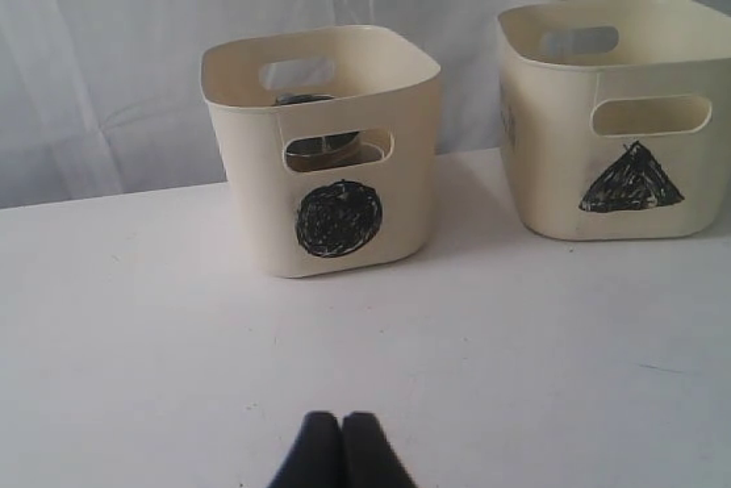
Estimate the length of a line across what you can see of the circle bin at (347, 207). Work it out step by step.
Physical size ≈ 15.9 cm
Edge pixels: (223, 165), (435, 135)
Size in pixels = √((435 - 223)² + (165 - 135)²) = 214 px
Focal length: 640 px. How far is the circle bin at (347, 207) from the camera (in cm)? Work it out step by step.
Distance = focal length × physical size / size in pixels = 640 × 15.9 / 214 = 47.6 cm
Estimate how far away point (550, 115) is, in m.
0.467
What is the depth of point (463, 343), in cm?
43.5
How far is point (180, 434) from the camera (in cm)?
38.5
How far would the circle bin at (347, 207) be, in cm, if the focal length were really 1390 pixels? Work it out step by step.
Distance = focal length × physical size / size in pixels = 1390 × 15.9 / 214 = 103.3 cm
